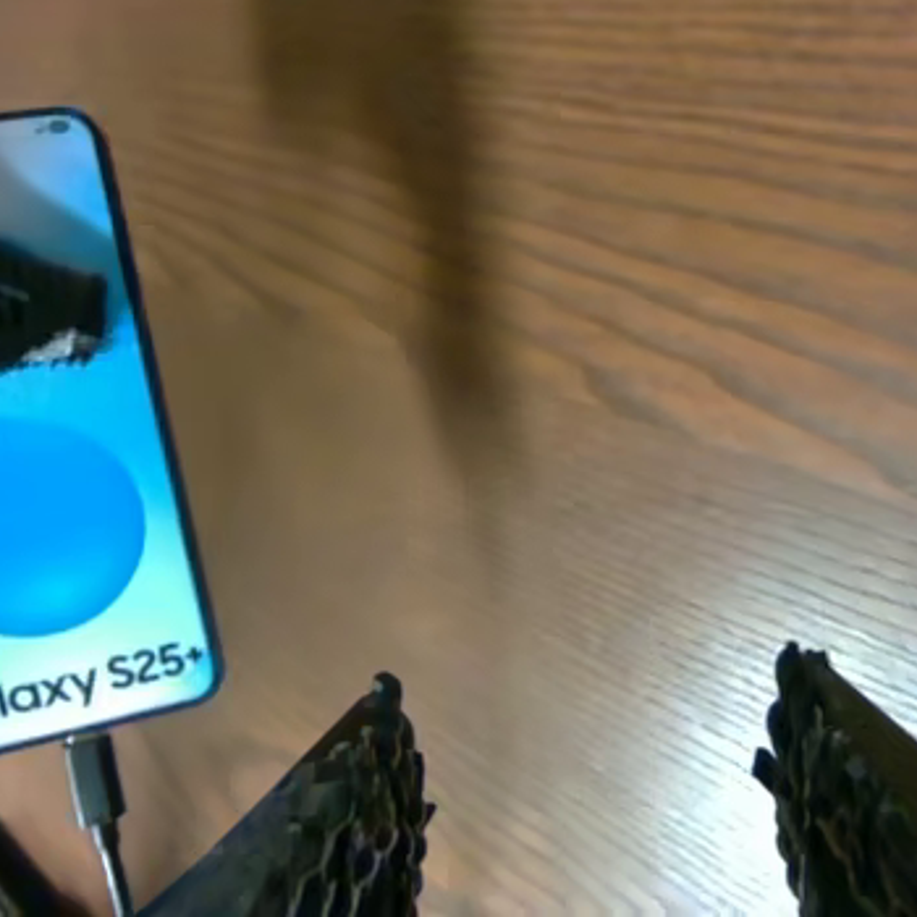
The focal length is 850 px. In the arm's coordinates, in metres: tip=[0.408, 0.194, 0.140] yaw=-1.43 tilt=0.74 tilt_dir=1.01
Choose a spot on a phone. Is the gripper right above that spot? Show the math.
Phone: pixel (11, 475)
Spot straight below the gripper: (901, 592)
Offset right in the picture: about -0.178 m
Offset up in the picture: about 0.028 m
Picture right, in the arm's axes = (cos(yaw), sin(yaw)) = (cos(-1.43), sin(-1.43)) = (0.140, -0.990)
Picture up, in the arm's axes = (-sin(yaw), cos(yaw)) = (0.990, 0.140)
Move = offset right * picture right + offset up * picture up = -0.178 * (0.140, -0.990) + 0.028 * (0.990, 0.140) = (0.003, 0.180) m
Goal = tip + move = (0.408, 0.194) + (0.003, 0.180) = (0.411, 0.374) m
Distance to move = sqrt(0.003^2 + 0.180^2) = 0.180 m
Lined up (within 0.02 m)? 0.180 >= 0.02, so no
